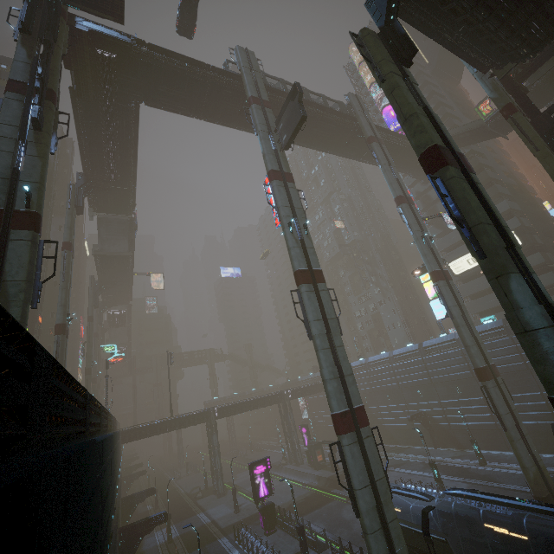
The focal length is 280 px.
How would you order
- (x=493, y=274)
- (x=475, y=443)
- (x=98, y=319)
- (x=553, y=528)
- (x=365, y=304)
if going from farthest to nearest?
(x=365, y=304)
(x=98, y=319)
(x=475, y=443)
(x=553, y=528)
(x=493, y=274)

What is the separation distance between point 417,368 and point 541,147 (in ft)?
105

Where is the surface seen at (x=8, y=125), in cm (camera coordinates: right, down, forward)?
(-1401, -787, 1444)

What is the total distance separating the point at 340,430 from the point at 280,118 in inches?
931

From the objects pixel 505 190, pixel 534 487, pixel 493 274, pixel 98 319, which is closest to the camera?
pixel 493 274

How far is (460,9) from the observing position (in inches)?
576

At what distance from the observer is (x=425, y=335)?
62.0 m

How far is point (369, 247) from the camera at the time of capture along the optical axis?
224ft

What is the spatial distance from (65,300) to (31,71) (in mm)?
19061

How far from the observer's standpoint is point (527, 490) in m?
23.3

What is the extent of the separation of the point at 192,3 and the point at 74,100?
14.6 metres

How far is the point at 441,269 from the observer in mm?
26750

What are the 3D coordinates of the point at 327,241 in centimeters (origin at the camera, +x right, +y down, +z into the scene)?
(1420, -983, 7769)

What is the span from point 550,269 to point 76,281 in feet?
312

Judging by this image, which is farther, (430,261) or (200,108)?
(200,108)

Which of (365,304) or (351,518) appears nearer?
(351,518)

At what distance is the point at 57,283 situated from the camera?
2003 inches

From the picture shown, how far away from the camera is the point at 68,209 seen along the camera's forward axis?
1219 inches

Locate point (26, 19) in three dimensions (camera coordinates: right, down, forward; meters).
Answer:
(-15.59, -16.02, 17.23)

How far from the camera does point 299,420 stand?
70438 mm

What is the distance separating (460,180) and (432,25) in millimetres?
13284

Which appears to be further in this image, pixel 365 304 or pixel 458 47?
pixel 365 304

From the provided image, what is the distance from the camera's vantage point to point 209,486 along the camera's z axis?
47406mm
